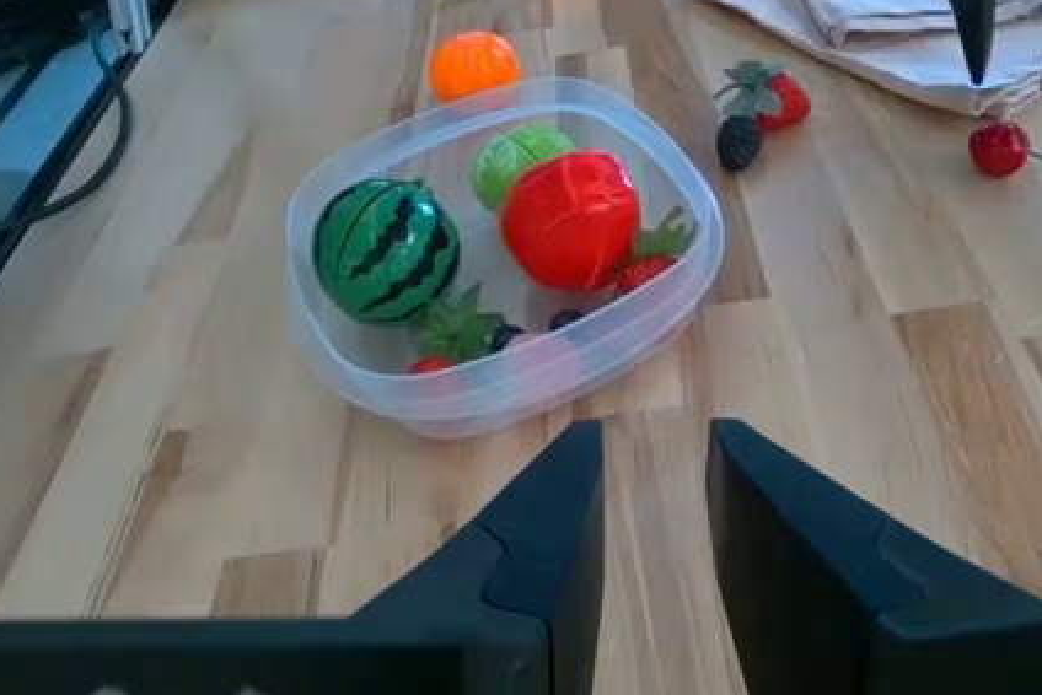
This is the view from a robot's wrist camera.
[request] Using only one horizontal arrow key, which one, right or left, walks a crosshair from the green apple onto the dark berry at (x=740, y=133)?
[reply] right
[request] Suppose the image is rotated so its right edge becomes the top edge. Would the green apple be below or above the red cherry at (x=998, y=143)?
[reply] below
[request] To slide the striped melon away from the dark berry, which way should I push it, left or right, from the camera's view?
[reply] left
[request] One person says the red cherry at (x=998, y=143) is left of the strawberry at (x=659, y=244) in the camera view; another says right. Which word did the correct person use: left or right?
[reply] right
[request] Approaching the strawberry at (x=659, y=244) to sweep it over to the striped melon: come at it from the left or right, in camera terms?
[reply] right
